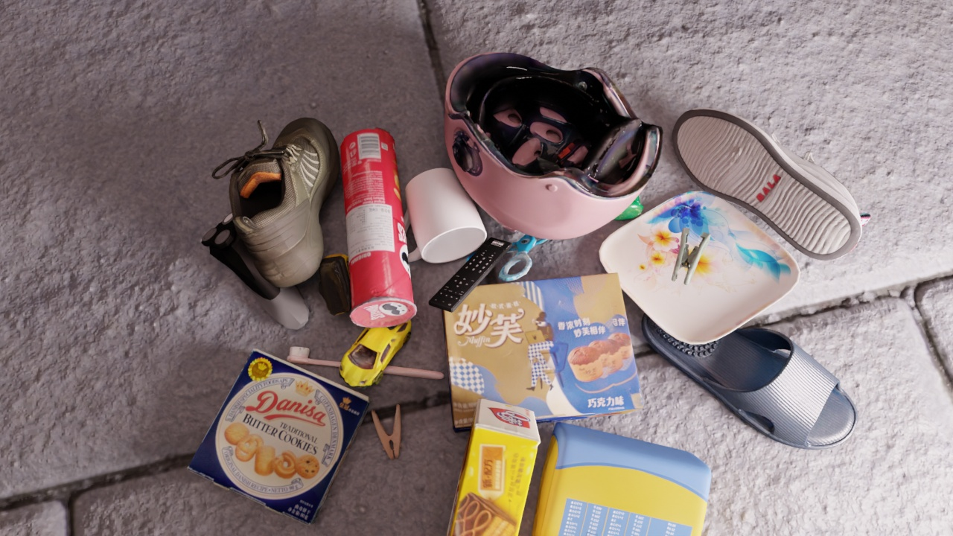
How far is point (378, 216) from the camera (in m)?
0.755
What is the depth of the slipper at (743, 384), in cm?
76.7
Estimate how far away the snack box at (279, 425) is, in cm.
74.2
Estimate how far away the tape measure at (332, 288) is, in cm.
78.8
